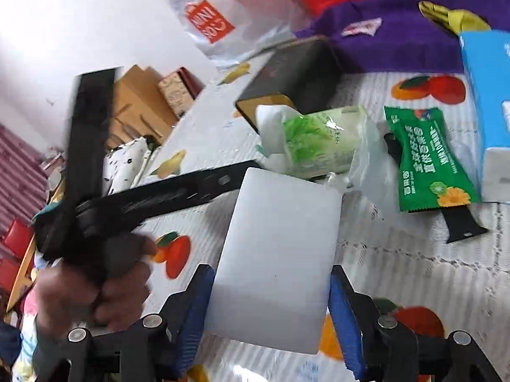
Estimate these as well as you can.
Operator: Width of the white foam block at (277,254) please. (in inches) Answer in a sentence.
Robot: The true width of the white foam block at (277,254) is 1.9 inches.
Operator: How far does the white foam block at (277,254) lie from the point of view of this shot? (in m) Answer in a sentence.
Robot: The distance from the camera to the white foam block at (277,254) is 0.112 metres.
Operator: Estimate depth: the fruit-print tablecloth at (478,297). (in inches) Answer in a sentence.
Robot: The depth of the fruit-print tablecloth at (478,297) is 4.4 inches.
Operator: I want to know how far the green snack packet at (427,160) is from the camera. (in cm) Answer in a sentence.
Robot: Along the camera's viewing axis, the green snack packet at (427,160) is 16.7 centimetres out.
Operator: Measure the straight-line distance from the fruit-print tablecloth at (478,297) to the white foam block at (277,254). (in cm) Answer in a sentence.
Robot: From the fruit-print tablecloth at (478,297) to the white foam block at (277,254) it is 12.5 centimetres.
